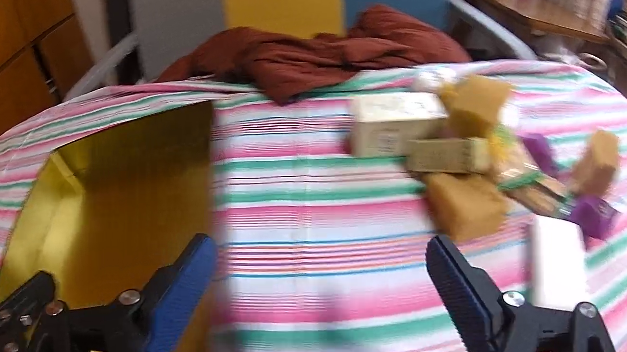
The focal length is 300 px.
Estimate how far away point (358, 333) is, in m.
0.179
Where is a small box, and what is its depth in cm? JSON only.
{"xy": [387, 119], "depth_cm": 28.9}
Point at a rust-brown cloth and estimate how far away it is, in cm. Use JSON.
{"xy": [285, 65], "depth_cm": 39.8}
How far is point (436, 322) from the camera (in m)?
0.179
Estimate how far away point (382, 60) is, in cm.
43.2
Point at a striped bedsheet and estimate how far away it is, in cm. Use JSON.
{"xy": [336, 338], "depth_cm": 17.6}
